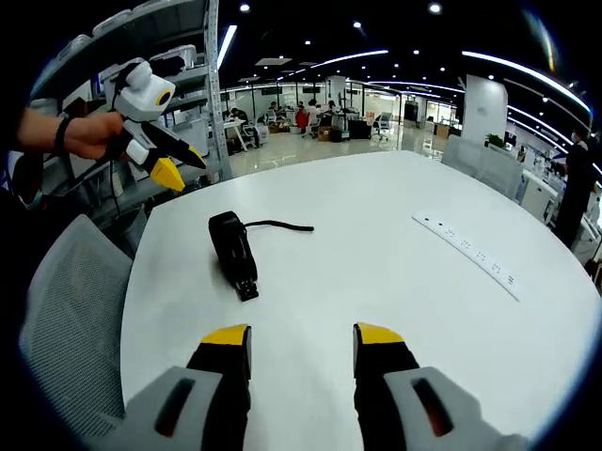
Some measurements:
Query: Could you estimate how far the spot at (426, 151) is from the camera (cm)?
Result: 356.6
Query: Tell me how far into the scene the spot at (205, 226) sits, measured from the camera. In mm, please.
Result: 383
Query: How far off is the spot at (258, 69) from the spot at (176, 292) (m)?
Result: 6.679
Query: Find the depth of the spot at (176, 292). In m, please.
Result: 0.245
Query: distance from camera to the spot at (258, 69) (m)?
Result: 4.455
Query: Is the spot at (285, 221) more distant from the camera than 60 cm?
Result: No.
